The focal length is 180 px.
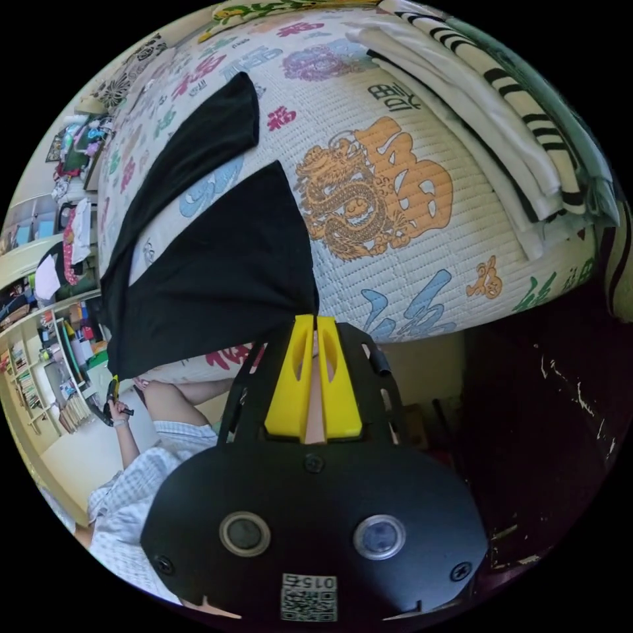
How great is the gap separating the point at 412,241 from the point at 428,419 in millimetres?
885

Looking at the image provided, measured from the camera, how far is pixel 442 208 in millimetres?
159

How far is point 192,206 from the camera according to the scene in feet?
0.778

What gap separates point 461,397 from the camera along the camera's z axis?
68.4cm

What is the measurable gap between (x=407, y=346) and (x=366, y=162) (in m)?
0.687

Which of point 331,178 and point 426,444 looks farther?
point 426,444

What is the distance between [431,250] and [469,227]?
61 millimetres

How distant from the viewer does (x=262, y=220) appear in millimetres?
218

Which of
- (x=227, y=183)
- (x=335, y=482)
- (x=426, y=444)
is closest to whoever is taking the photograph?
(x=335, y=482)

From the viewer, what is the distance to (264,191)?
204 mm

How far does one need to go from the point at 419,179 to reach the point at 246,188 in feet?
0.730

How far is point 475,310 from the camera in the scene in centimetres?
19.4

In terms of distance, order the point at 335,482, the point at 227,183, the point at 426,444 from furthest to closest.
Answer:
the point at 426,444 → the point at 227,183 → the point at 335,482

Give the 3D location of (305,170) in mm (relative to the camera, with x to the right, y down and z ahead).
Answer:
(-16, -185, 184)

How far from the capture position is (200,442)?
0.439 metres

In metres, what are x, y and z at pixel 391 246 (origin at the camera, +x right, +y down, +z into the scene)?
(0.082, -0.083, 0.188)

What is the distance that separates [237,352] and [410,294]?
28.9cm

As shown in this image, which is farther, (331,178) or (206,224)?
(206,224)

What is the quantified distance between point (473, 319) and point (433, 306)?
77 mm

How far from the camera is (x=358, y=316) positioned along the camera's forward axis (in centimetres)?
22.6

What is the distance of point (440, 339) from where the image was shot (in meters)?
0.666

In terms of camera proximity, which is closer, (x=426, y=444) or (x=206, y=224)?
(x=206, y=224)

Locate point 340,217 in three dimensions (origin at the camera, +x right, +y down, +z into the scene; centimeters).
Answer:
(2.5, -11.9, 19.3)
